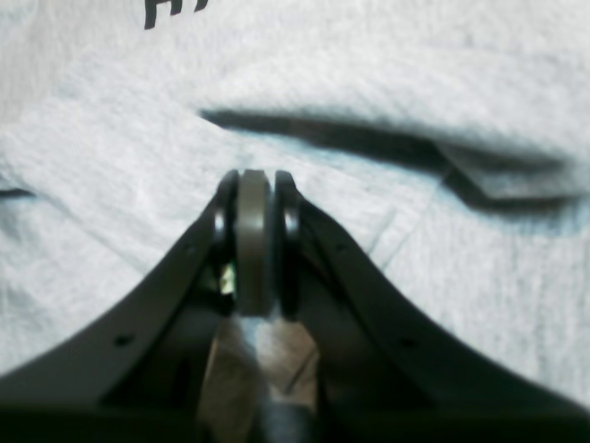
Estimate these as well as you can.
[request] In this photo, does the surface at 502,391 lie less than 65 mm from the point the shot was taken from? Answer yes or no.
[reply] Yes
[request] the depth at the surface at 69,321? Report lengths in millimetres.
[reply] Around 128 mm.
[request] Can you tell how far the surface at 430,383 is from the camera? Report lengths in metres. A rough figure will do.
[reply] Depth: 0.05 m.
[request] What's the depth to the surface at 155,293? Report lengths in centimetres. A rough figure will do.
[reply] About 7 cm.
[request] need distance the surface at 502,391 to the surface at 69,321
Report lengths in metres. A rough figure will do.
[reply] It comes to 0.14 m.
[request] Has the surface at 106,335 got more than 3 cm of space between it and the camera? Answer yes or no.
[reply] Yes
